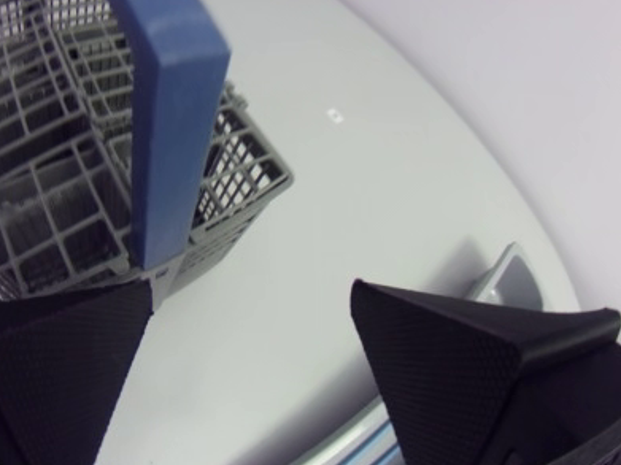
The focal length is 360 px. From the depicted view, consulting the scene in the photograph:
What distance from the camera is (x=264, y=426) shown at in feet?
0.74

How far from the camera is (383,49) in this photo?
53.4 centimetres

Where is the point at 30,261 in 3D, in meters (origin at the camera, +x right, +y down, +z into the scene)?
(-0.096, 0.013, 0.098)

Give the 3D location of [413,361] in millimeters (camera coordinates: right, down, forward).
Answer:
(24, 29, 77)

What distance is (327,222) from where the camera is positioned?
32.4 cm

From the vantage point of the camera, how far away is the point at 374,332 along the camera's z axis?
9.7 centimetres

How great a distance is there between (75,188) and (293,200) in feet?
0.70

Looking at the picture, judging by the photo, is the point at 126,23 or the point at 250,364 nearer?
the point at 126,23

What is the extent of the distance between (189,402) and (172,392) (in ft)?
0.04

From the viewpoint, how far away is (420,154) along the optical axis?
439mm

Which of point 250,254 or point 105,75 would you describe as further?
point 250,254

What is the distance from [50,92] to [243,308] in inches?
7.50

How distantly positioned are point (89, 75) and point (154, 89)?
12.7 cm

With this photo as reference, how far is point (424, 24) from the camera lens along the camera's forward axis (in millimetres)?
516

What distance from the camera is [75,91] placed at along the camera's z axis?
0.13 metres

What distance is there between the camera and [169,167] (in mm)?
80

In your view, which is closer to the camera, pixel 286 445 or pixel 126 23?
pixel 126 23
